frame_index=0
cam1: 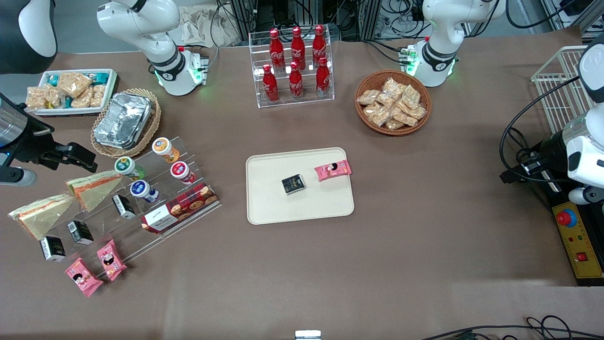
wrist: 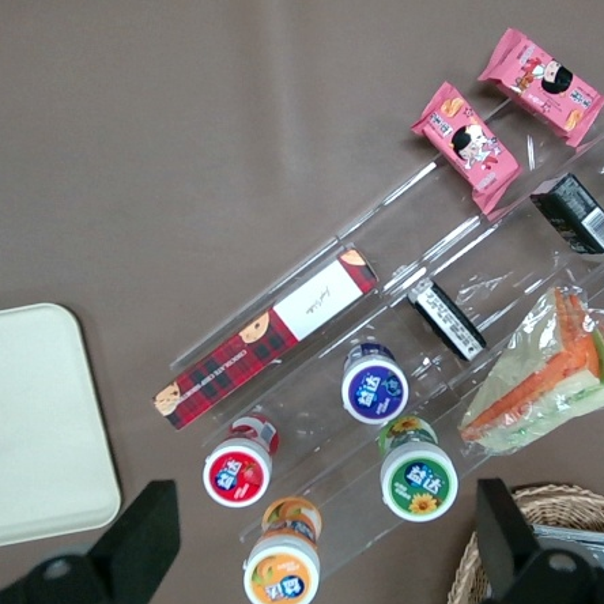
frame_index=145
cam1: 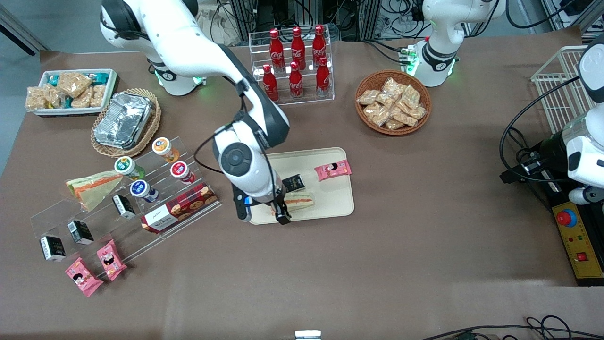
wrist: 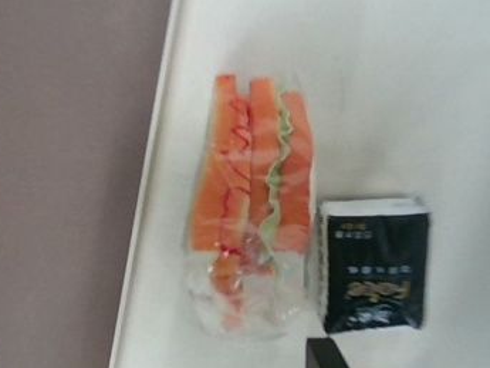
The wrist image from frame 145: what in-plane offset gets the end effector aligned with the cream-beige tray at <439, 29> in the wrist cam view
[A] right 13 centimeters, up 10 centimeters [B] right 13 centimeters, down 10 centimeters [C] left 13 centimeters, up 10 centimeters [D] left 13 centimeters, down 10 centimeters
A
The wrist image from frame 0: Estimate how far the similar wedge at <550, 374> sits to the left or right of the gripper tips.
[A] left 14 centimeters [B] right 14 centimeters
B
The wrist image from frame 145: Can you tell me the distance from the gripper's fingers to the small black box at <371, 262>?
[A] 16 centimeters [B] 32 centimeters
A
